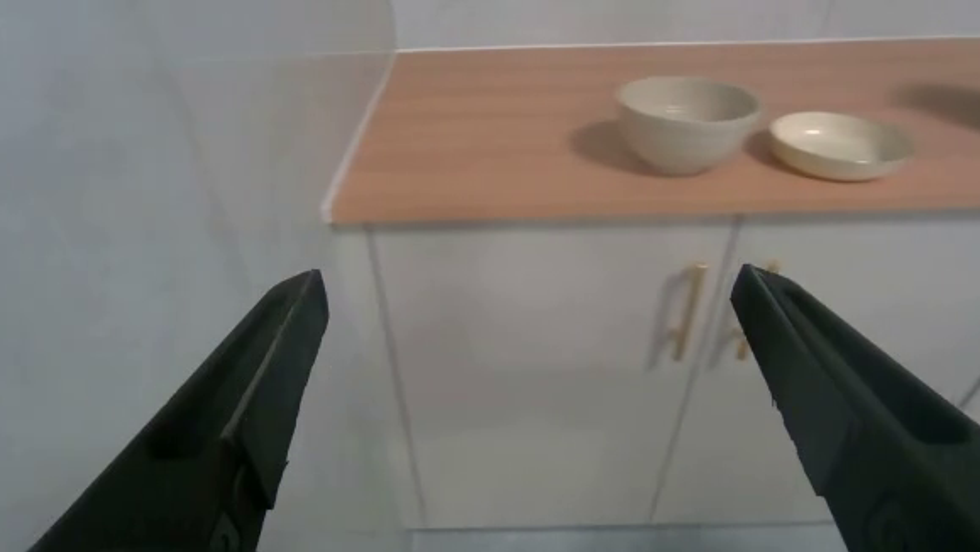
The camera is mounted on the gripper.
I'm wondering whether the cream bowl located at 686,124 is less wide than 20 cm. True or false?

true

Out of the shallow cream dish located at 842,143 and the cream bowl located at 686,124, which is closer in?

cream bowl

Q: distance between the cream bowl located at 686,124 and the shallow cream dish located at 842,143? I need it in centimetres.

25.0

